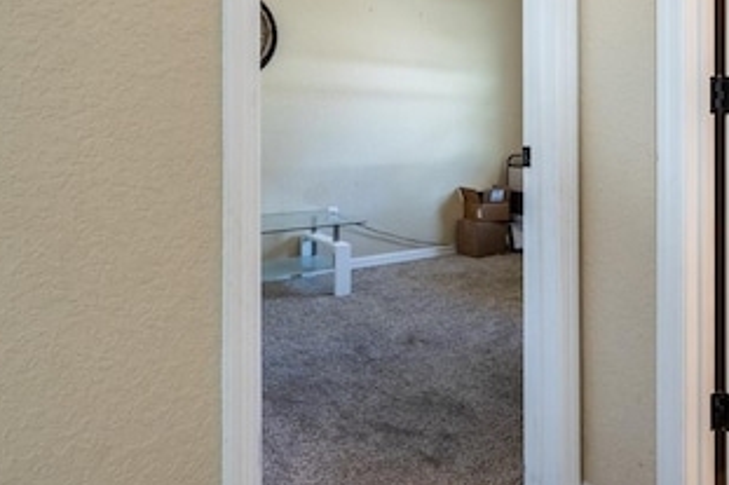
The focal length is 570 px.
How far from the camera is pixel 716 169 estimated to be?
121 centimetres

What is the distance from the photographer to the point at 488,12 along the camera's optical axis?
15.7 feet

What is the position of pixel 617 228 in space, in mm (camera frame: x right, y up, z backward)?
(641, 37, -1348)

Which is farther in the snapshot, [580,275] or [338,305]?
[338,305]

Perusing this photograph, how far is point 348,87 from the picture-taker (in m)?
4.34

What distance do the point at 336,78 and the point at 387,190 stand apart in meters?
0.99

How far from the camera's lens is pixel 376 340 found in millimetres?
2925

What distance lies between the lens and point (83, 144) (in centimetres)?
95

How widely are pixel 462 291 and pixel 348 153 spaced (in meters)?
1.46

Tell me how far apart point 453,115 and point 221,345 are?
4064mm

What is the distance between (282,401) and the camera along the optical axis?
232 cm

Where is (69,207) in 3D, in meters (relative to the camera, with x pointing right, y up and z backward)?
(-0.44, 0.07, -0.96)

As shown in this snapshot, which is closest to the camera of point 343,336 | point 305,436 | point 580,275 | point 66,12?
point 66,12

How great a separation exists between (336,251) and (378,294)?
1.25 feet

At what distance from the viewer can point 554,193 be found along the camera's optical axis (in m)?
1.42

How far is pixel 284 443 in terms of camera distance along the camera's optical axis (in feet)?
6.57

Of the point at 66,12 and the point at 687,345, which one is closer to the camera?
the point at 66,12

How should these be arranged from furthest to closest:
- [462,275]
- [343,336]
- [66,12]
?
[462,275] > [343,336] > [66,12]

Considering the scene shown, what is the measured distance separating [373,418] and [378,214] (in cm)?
261

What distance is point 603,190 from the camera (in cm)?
137

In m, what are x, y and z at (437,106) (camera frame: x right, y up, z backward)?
(0.65, 1.19, -4.72)

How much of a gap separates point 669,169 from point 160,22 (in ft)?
3.51

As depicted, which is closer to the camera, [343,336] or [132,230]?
[132,230]
